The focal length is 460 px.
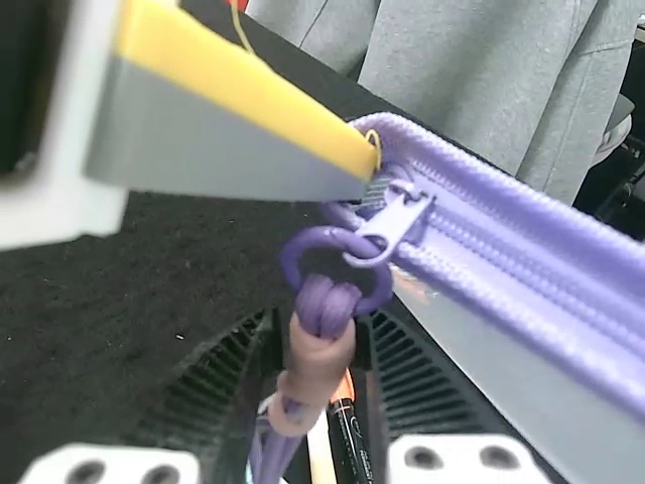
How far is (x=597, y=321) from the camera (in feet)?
0.310

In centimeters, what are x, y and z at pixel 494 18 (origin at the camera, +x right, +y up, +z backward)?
(21.9, 26.9, -56.6)

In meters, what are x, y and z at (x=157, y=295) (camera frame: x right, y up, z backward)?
(-0.094, -0.035, -0.272)

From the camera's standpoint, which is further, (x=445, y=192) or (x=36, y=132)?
(x=445, y=192)

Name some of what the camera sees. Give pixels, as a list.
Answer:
- cord (324, 303)

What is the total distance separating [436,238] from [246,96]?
6.2 centimetres

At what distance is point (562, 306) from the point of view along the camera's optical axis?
0.098m

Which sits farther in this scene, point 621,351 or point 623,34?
point 623,34

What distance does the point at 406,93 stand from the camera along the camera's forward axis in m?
0.682

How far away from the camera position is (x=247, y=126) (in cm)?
6.7

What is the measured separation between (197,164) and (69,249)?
25.4 centimetres

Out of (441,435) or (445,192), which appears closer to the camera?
(441,435)

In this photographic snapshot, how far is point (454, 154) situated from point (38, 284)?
250mm

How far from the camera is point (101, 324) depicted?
0.833 ft

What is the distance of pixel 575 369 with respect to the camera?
0.091 m

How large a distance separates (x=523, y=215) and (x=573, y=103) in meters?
0.628

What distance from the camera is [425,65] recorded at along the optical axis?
0.649m

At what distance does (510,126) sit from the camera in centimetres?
62.2
